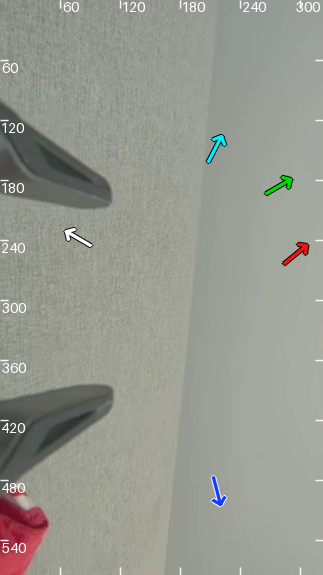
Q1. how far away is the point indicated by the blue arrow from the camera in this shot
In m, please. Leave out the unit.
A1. 0.755

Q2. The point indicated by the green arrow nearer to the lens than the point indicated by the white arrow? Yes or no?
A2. No.

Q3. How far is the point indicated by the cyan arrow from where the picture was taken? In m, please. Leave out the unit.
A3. 0.673

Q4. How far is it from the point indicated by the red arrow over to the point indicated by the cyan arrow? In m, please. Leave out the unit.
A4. 0.205

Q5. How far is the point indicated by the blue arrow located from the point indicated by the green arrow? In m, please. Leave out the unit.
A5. 0.530

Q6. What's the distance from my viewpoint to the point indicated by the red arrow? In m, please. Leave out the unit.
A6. 0.629

